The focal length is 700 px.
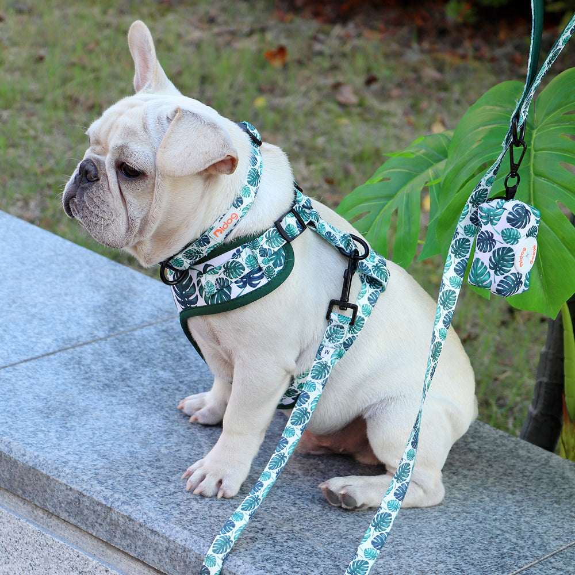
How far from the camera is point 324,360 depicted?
2.20 meters

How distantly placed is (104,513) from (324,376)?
792 millimetres

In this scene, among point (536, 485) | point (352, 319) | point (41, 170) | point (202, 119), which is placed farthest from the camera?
point (41, 170)

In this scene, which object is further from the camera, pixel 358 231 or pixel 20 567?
pixel 358 231

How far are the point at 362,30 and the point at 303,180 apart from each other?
364cm

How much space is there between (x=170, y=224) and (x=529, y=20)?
7890 millimetres

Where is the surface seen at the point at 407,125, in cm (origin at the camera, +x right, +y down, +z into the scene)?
(117, -157, 678)

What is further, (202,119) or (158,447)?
(158,447)

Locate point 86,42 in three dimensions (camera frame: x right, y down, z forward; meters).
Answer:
(-2.05, -2.50, 7.12)

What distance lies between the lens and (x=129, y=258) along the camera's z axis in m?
4.80

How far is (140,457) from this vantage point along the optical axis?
7.84 feet

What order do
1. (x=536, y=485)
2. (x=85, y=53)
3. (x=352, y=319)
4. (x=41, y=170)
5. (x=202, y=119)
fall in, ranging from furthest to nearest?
(x=85, y=53)
(x=41, y=170)
(x=536, y=485)
(x=352, y=319)
(x=202, y=119)

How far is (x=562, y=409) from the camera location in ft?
10.2

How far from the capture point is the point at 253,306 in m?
2.09

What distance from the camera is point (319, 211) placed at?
94.4 inches

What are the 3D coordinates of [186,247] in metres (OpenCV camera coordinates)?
(-0.30, -0.12, 2.09)

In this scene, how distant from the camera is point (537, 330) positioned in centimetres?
463

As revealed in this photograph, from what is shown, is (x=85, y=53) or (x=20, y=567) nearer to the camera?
(x=20, y=567)

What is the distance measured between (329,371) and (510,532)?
2.71 feet

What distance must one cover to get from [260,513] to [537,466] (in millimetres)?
1227

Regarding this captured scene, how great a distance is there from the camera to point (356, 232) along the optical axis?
2.52 metres

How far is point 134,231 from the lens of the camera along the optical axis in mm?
2078

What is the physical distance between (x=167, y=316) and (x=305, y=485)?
1356 millimetres
